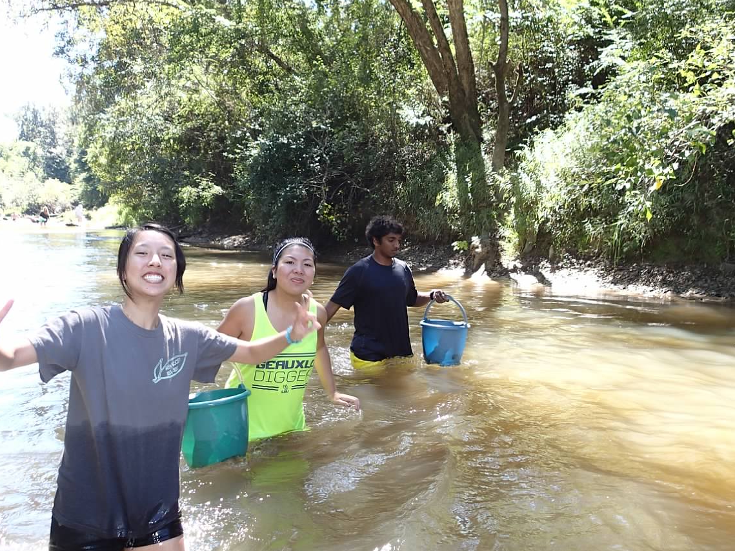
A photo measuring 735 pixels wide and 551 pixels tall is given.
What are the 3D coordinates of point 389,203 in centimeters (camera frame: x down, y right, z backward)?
(-191, 60, -1807)

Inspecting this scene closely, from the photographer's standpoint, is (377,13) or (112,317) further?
(377,13)

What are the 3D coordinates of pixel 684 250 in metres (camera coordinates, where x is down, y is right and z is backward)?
(-0.43, 5.53, -11.51)

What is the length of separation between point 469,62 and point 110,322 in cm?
1421

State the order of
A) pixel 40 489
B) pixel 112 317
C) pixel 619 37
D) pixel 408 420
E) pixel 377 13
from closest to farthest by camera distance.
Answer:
pixel 112 317 → pixel 40 489 → pixel 408 420 → pixel 619 37 → pixel 377 13

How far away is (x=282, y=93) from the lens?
2042 cm

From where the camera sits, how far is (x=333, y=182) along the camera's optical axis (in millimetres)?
18956

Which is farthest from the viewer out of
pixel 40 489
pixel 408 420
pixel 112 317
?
pixel 408 420

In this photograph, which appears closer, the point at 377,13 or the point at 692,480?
the point at 692,480

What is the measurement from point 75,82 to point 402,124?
16836 millimetres

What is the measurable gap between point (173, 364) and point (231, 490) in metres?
1.24

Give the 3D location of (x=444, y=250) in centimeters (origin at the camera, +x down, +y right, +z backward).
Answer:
(-61, 187, -1622)

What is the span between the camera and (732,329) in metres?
8.05

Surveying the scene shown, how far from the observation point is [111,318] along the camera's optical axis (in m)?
2.70

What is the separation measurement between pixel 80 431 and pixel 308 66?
63.9ft

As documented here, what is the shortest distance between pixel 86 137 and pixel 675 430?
30290 millimetres

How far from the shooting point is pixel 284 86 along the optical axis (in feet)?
67.3

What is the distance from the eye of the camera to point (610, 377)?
5945mm

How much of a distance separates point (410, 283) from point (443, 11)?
13028mm

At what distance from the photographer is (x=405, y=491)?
3.64 metres

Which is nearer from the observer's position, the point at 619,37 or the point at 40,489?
the point at 40,489

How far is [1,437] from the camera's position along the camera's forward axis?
4898 millimetres

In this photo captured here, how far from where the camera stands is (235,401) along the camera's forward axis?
141 inches
